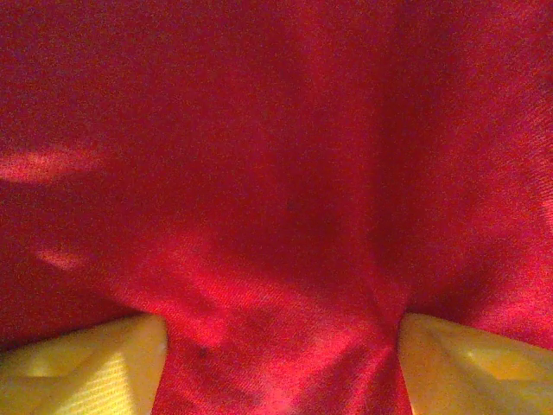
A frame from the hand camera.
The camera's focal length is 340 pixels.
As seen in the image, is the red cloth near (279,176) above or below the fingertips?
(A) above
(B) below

(A) above

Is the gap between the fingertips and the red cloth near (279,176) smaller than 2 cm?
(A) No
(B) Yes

(A) No

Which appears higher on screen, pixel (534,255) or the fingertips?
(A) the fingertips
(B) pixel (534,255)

(B) pixel (534,255)

